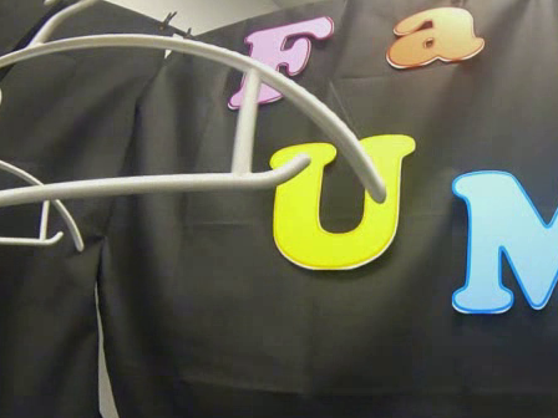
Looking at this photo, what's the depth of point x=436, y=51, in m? 0.824
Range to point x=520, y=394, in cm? 49.0
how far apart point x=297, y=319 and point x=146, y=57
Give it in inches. 43.3
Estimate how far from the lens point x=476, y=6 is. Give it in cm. 82.1
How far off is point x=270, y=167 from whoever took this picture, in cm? 89.9
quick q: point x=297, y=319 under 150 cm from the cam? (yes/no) Yes.
